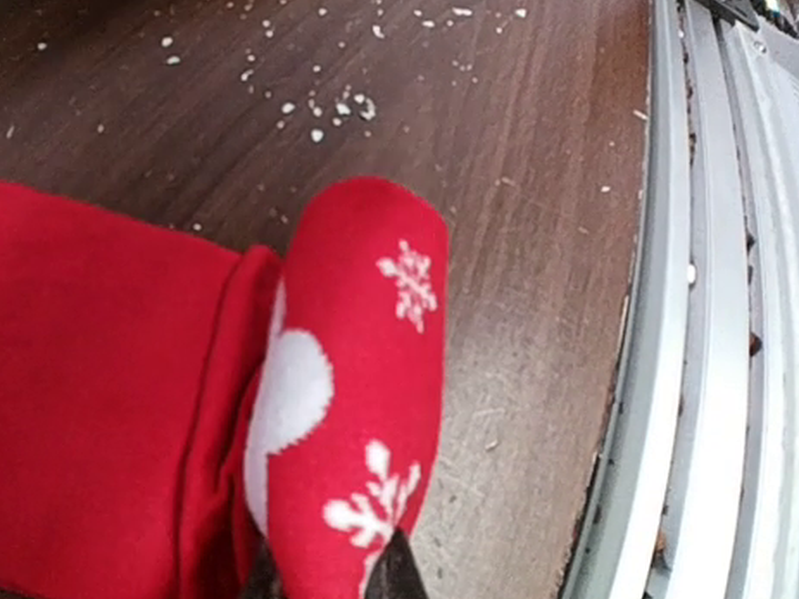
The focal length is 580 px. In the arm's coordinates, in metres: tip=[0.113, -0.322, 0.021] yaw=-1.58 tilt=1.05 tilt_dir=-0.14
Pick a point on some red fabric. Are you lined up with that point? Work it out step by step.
Red fabric: at (9, 372)
Spot straight below the gripper: (332, 551)
Gap right in the picture ≈ -0.065 m
Gap up in the picture ≈ 0.029 m
Picture right, in the arm's axes = (cos(yaw), sin(yaw)) = (cos(-1.58), sin(-1.58)) = (-0.009, -1.000)
Picture up, in the arm's axes = (-sin(yaw), cos(yaw)) = (1.000, -0.009)
Move = gap right * picture right + gap up * picture up = -0.065 * (-0.009, -1.000) + 0.029 * (1.000, -0.009) = (0.030, 0.065) m
Goal = tip + move = (0.113, -0.322) + (0.030, 0.065) = (0.143, -0.257) m
Length of the move = sqrt(0.030^2 + 0.065^2) = 0.072 m
Lined up (within 0.02 m)? 0.072 >= 0.02, so no
